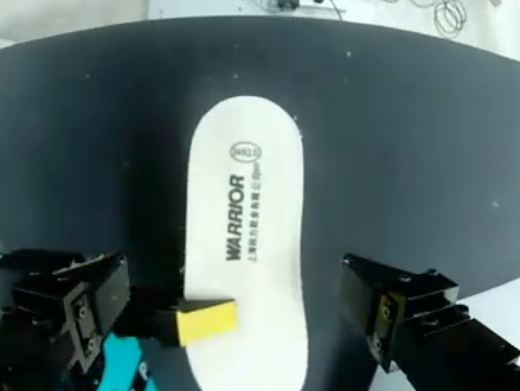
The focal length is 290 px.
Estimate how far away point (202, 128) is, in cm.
16.7
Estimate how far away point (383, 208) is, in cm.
30.5
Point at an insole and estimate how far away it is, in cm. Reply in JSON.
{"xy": [246, 150], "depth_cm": 16.6}
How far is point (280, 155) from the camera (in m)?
0.165
